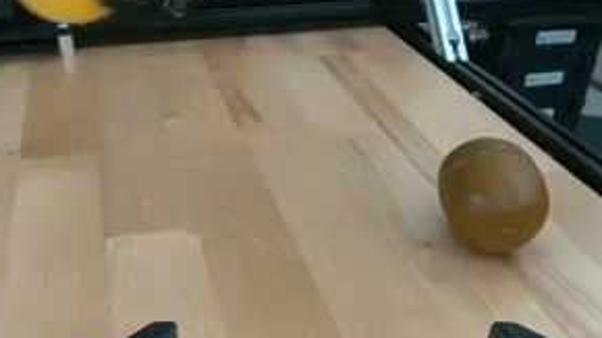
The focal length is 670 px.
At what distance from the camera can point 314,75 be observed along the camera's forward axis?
548 millimetres

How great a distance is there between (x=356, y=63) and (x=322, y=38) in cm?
6.7

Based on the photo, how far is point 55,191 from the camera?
377 millimetres

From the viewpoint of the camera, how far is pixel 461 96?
523mm

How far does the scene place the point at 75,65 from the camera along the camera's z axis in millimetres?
554

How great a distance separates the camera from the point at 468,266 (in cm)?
32.8

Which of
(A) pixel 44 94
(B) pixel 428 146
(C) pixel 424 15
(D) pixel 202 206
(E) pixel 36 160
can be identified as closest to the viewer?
(D) pixel 202 206

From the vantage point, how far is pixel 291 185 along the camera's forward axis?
0.393 metres

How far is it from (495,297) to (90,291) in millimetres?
185

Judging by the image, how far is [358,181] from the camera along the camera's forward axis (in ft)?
1.316

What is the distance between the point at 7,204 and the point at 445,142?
0.274 metres

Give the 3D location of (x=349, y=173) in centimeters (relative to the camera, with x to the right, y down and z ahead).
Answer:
(2.9, 0.3, 40.9)

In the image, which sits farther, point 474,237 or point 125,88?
point 125,88

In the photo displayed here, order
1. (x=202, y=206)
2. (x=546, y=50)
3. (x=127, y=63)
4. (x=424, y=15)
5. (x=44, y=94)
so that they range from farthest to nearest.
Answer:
1. (x=546, y=50)
2. (x=424, y=15)
3. (x=127, y=63)
4. (x=44, y=94)
5. (x=202, y=206)

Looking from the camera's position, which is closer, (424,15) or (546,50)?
(424,15)

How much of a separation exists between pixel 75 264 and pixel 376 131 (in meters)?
0.226

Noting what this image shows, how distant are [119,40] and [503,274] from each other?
0.412m

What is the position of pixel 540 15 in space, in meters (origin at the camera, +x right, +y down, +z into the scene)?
(0.246, -0.156, 0.718)

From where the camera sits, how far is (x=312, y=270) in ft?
1.053

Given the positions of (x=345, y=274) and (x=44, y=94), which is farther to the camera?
(x=44, y=94)

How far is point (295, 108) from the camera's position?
0.492 meters

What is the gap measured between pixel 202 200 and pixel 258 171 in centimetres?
4.6

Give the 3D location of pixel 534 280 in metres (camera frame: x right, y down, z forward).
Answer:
(0.111, 0.054, 0.319)
